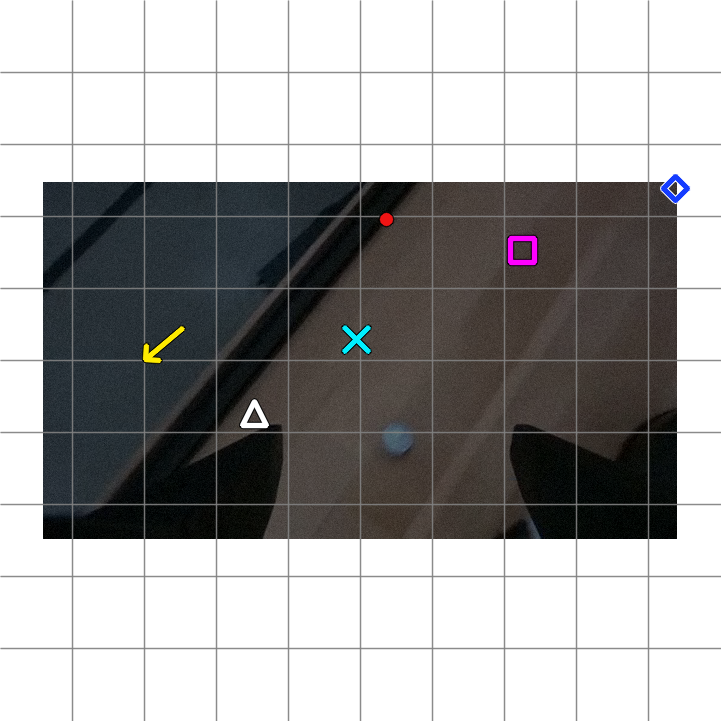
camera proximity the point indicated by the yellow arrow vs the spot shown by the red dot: the spot shown by the red dot
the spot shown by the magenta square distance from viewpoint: 0.30 m
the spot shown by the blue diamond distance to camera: 0.31 m
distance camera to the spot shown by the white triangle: 0.27 m
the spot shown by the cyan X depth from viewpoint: 0.28 m
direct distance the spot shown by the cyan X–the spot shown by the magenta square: 0.15 m
